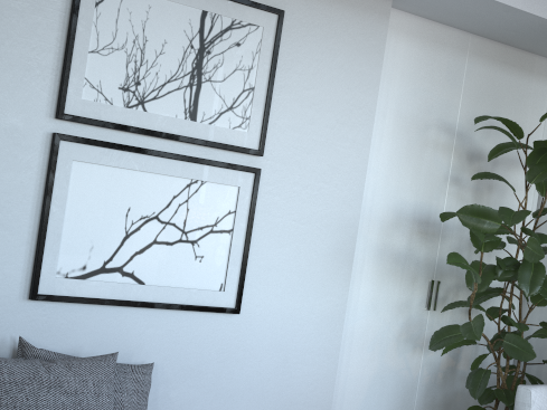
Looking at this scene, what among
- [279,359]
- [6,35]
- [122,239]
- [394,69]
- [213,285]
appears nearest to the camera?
[6,35]

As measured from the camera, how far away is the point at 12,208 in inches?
118

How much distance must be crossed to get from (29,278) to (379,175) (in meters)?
1.56

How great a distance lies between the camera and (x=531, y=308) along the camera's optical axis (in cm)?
413

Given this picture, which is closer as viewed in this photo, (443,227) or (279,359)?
(279,359)

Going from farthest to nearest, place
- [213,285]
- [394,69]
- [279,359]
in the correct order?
[394,69] > [279,359] > [213,285]

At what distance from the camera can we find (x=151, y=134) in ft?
10.6

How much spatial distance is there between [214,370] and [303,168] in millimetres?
803

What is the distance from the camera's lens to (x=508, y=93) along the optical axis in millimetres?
4418

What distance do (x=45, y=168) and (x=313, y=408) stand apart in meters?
1.43

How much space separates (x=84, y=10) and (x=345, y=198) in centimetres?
125

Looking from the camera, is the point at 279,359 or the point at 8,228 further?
the point at 279,359

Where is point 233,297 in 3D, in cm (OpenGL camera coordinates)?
(-14, -33, -349)

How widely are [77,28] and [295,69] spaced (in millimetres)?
868

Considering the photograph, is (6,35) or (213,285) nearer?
(6,35)

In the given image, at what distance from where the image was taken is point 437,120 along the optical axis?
418 centimetres

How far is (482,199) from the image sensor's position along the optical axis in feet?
14.4

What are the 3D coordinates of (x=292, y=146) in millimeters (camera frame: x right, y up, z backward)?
(69, 211, -3608)

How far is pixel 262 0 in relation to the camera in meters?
3.48

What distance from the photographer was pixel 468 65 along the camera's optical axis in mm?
4254

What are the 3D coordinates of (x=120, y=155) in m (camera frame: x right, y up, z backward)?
(-0.49, 0.16, -3.18)

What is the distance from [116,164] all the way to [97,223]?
200 mm

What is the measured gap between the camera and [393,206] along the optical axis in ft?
13.3
